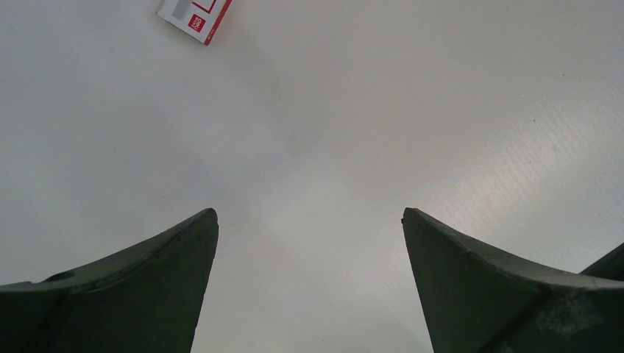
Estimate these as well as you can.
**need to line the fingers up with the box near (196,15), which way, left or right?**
left

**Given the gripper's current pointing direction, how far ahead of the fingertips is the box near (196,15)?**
6in

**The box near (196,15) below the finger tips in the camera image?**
no

